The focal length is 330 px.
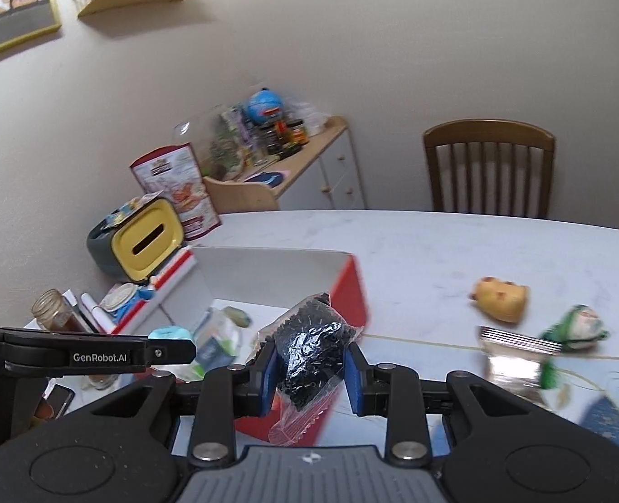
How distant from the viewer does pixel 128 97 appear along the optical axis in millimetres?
765

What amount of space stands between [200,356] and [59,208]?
0.537 m

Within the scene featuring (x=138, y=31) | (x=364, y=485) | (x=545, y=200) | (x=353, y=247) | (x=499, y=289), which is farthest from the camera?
(x=545, y=200)

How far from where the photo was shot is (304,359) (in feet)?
0.391

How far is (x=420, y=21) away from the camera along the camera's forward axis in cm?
88.2

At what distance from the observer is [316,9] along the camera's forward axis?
976 mm

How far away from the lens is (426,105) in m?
1.060

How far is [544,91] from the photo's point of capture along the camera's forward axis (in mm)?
838

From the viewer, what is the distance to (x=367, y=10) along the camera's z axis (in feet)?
3.027

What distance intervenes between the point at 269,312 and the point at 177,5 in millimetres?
1050

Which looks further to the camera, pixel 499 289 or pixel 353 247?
pixel 353 247

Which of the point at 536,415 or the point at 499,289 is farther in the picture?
the point at 499,289

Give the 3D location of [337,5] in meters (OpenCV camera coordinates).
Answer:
(0.095, -0.848, 0.945)

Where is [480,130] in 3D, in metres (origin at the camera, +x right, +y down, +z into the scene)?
(0.542, -0.393, 0.946)

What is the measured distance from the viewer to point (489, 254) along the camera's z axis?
1.590 feet

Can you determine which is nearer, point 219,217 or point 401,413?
point 401,413

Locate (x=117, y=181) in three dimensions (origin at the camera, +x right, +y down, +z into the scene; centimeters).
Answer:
(-49.0, -18.7, 76.4)

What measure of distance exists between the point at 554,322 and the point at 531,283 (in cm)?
7.7

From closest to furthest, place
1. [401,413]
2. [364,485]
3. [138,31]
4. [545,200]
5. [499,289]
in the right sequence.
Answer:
[364,485] < [401,413] < [499,289] < [138,31] < [545,200]

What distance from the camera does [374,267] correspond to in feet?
1.755

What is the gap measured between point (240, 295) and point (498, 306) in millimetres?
381

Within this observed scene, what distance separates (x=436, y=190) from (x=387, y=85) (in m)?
0.408

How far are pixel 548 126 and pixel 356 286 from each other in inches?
40.46
